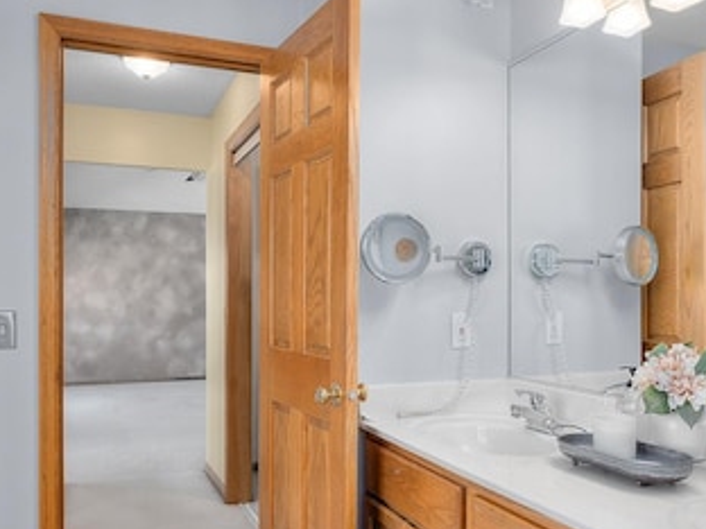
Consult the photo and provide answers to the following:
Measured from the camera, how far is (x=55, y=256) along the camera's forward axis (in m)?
2.27

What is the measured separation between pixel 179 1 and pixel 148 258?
24.3 feet

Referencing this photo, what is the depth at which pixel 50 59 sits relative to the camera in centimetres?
231

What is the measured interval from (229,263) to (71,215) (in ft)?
19.9

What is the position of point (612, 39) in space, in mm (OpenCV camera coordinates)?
(749, -644, 1968)

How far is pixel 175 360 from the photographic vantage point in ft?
31.4

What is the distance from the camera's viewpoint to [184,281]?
31.6 ft

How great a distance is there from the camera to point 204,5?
253cm

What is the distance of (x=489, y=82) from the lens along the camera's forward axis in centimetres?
239

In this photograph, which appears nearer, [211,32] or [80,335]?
[211,32]

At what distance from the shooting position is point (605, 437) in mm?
1463

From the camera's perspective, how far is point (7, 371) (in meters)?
2.20

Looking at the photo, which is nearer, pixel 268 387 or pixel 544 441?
pixel 544 441

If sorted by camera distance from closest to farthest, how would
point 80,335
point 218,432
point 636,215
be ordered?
1. point 636,215
2. point 218,432
3. point 80,335

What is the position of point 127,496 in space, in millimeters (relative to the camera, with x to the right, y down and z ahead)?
(-1421, 1468, 4036)

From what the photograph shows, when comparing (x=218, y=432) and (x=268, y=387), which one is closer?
(x=268, y=387)

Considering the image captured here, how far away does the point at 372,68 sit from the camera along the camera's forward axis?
7.26 feet

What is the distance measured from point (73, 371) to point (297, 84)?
8009mm

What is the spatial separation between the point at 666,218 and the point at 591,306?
1.27 feet

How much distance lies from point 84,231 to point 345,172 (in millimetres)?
8244

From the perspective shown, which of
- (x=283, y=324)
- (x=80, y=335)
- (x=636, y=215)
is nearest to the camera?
(x=636, y=215)

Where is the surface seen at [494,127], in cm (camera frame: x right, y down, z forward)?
(50, -47, 237)

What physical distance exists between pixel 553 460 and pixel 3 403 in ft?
5.83
